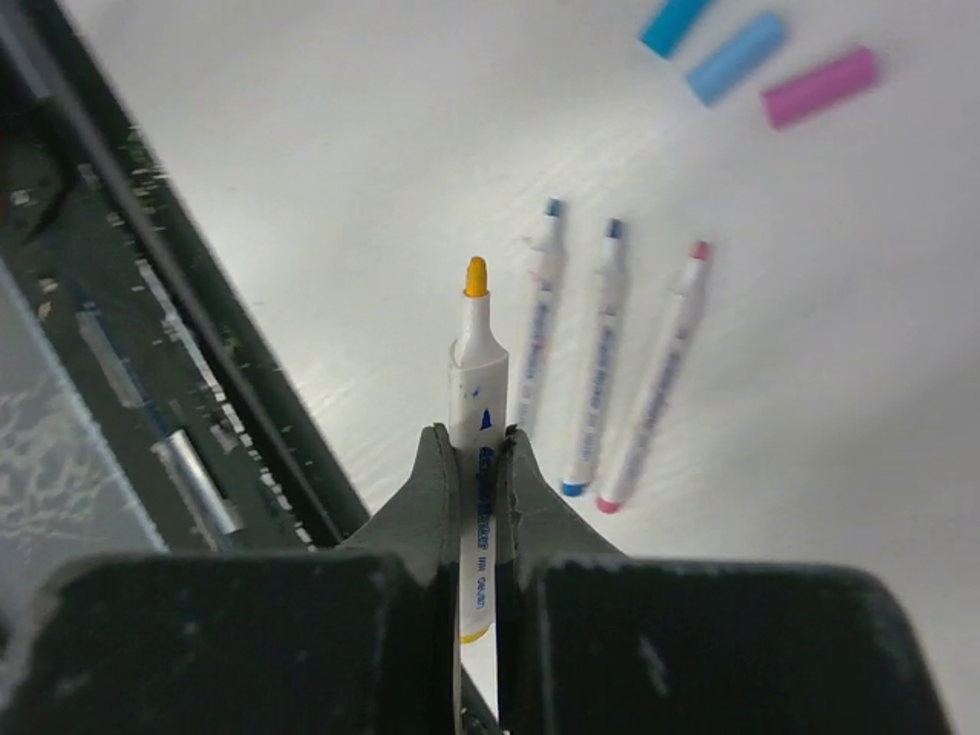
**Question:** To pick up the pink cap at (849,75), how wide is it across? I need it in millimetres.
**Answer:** Around 12 mm.

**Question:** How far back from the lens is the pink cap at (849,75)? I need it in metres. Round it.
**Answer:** Around 0.18 m.

